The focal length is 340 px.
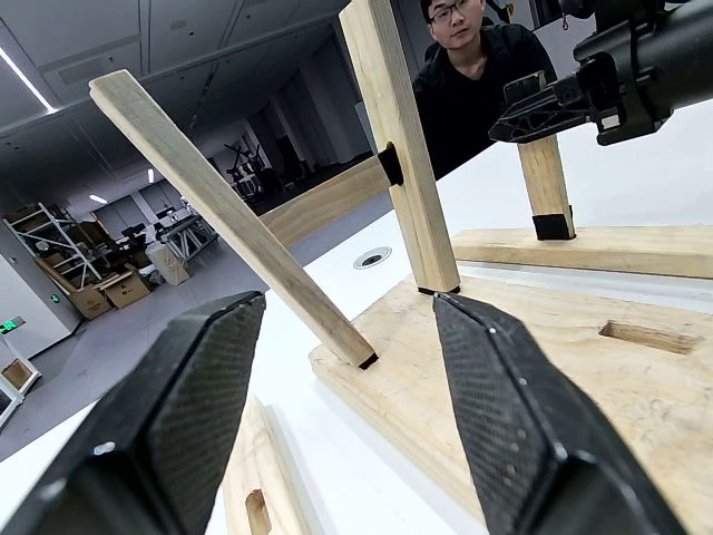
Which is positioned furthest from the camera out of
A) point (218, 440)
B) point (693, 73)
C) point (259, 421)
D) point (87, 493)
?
point (259, 421)

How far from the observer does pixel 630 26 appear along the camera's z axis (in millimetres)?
174

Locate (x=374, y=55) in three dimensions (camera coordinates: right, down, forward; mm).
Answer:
(13, -153, 226)

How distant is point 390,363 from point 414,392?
3.4 centimetres

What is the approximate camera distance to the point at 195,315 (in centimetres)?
7.2

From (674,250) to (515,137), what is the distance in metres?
0.128

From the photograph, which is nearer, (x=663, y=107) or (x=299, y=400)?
(x=663, y=107)

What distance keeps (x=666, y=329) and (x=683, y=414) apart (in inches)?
2.02

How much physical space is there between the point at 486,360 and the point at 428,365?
147mm

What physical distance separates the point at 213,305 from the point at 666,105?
0.247 meters

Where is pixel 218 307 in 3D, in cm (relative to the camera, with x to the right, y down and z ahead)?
(-3.2, 0.5, 7.8)

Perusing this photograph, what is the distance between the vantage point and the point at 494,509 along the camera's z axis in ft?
0.207

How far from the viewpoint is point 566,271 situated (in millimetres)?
273

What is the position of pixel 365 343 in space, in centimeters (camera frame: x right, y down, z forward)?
(0.7, 4.0, 22.8)

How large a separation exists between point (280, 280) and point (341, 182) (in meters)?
0.083

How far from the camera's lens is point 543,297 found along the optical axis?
218 millimetres

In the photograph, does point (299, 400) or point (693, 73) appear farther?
point (299, 400)

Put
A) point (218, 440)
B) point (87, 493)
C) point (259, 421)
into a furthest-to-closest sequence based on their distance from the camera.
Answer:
point (259, 421) > point (218, 440) > point (87, 493)

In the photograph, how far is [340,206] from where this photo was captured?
23.1cm

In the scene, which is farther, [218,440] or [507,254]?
[507,254]

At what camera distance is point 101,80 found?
159mm

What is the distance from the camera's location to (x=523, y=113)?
9.46 inches

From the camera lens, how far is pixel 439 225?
25.2 centimetres
